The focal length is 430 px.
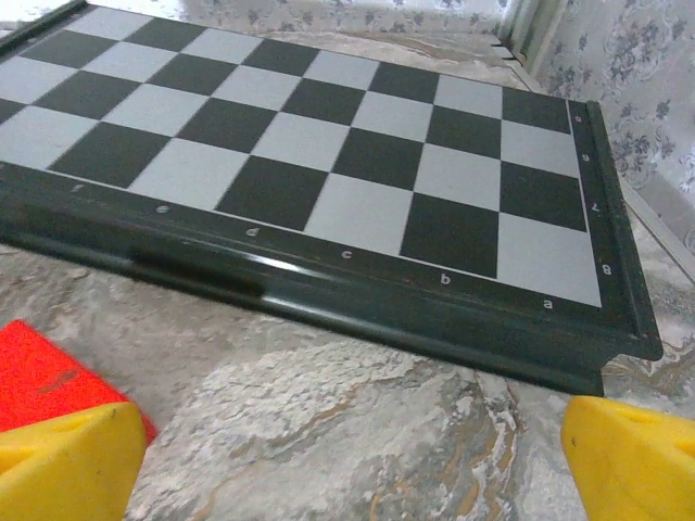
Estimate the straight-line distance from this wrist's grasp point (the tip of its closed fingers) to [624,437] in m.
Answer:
0.052

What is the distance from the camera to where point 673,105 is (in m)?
0.321

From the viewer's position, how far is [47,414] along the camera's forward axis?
0.131 meters

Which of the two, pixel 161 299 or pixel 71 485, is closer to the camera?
pixel 71 485

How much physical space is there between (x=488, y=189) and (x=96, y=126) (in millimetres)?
193

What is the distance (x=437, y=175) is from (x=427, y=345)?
81mm

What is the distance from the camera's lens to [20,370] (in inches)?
5.44

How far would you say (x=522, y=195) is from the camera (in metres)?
0.200

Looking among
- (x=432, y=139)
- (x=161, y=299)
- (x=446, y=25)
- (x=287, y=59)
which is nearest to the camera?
(x=161, y=299)

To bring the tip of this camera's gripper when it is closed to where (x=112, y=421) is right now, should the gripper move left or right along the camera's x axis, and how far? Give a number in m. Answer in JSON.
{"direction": "left", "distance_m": 0.048}

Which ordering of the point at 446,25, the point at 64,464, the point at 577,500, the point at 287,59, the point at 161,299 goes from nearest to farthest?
the point at 64,464
the point at 577,500
the point at 161,299
the point at 287,59
the point at 446,25

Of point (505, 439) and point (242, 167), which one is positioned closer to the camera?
point (505, 439)

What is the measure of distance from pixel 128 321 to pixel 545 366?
0.181 meters

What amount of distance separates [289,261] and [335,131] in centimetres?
8.7

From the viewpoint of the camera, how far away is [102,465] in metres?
0.081

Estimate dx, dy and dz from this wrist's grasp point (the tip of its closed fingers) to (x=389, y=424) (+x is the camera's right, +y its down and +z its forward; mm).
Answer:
(15, 30, 74)

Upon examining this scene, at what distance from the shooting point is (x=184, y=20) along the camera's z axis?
1.281ft

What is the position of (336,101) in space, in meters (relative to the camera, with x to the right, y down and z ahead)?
(-0.007, -0.090, 0.239)

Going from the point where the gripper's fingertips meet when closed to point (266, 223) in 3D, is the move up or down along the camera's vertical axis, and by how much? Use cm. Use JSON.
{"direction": "up", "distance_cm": 5.1}

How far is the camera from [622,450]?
0.076m

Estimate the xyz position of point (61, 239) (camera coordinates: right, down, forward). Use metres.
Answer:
(-0.134, -0.010, 0.196)

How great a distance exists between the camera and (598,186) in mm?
210

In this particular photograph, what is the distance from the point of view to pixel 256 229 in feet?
0.568

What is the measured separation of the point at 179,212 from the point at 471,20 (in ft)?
1.365

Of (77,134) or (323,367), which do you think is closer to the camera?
(323,367)

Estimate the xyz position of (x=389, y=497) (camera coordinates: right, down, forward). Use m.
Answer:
(0.014, 0.085, 0.151)

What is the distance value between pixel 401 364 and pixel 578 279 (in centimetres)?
8.0
